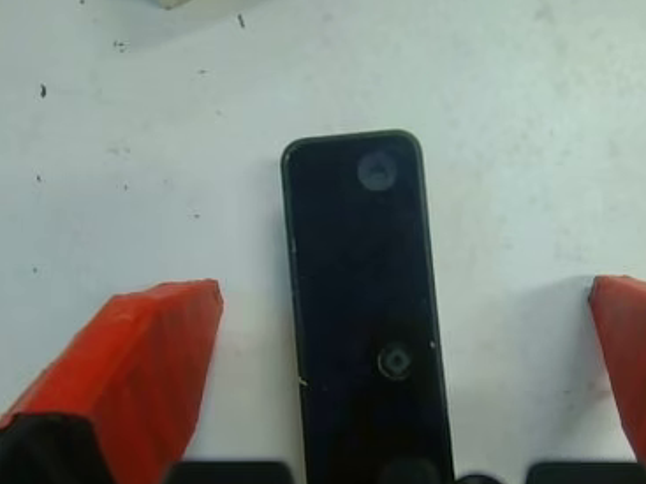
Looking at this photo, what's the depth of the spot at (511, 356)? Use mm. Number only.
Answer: 106
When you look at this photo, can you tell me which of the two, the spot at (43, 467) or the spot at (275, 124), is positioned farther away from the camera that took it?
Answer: spot at (275, 124)
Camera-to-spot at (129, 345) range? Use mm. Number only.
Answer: 86
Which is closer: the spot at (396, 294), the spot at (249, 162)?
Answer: spot at (396, 294)
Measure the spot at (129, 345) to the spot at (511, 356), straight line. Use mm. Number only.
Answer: 73
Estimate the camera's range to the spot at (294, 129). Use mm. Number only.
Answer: 123
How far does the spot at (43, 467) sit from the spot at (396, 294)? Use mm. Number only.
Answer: 63
